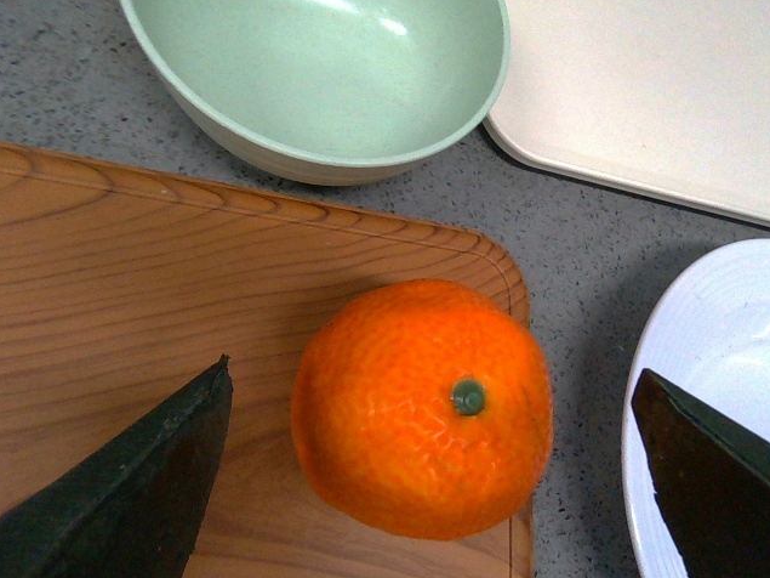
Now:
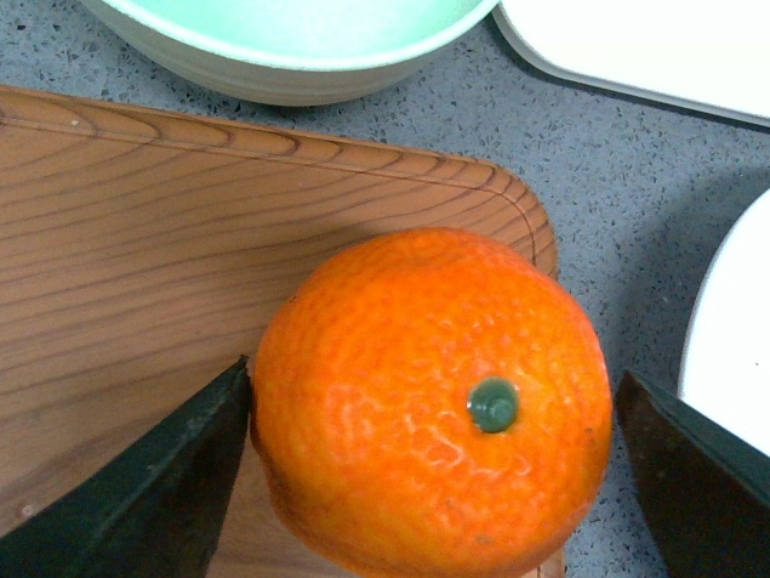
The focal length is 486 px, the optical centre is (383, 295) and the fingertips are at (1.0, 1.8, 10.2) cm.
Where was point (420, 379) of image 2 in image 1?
[419, 376]
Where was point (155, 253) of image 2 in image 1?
[216, 291]
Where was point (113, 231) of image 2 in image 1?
[185, 273]
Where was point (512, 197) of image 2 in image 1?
[493, 259]
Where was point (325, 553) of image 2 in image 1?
[346, 506]
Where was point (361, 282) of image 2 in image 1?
[382, 312]
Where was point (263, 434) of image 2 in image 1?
[308, 416]
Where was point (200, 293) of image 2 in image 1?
[249, 323]
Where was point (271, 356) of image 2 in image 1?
[315, 362]
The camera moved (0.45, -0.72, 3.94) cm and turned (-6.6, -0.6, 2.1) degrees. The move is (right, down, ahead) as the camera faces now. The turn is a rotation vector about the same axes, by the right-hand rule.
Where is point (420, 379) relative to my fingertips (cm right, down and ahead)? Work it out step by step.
Same point in image 1: (419, 376)
Lens distortion: small
Corrected for the turn = (419, 376) rotated by (6.6, 0.6, -2.1) degrees = (426, 318)
Shift in y = 318 − 379 = -61 px
Pixels from centre = 318 − 295 = 23 px
Depth = (focal length × move down − pixels from centre × move ahead) ÷ shift = (486 × (-0.72) − 23 × 3.94) ÷ (-61) = (-349.92 − 90.62) ÷ (-61) = -440.54 ÷ (-61) = 7.2 cm
Right of the camera = (x − centre x) × depth ÷ focal length = (420 − 383) × 7.2 ÷ 486 = 0.5 cm
Down from the camera = (y − centre y) × depth ÷ focal length = (379 − 295) × 7.2 ÷ 486 = 1.2 cm
From the fingertips = (right, down, depth) − fingertips = (0.5, 1.2, 7.2) − (1.0, 1.8, 10.2) = (-0.5, -0.6, -3.0) cm
Between the fingers? no
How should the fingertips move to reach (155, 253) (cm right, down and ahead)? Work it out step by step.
Same point in image 1: (216, 291)
Lens distortion: small
Corrected for the turn = (216, 291) rotated by (6.6, 0.6, -2.1) degrees = (219, 241)
Shift in x = 219 − 155 = 64 px
Pixels from centre = 219 − 383 = -164 px
Depth = (focal length × move right − pixels from centre × move ahead) ÷ shift = (486 × 0.45 − (-164) × 3.94) ÷ 64 = (218.7 − (-646.16)) ÷ 64 = 864.86 ÷ 64 = 13.5 cm
Right of the camera = (x − centre x) × depth ÷ focal length = (155 − 383) × 13.5 ÷ 486 = -6.3 cm
Down from the camera = (y − centre y) × depth ÷ focal length = (253 − 295) × 13.5 ÷ 486 = -1.2 cm
From the fingertips = (right, down, depth) − fingertips = (-6.3, -1.2, 13.5) − (1.0, 1.8, 10.2) = (-7.3, -3.0, 3.3) cm
Between the fingers? no
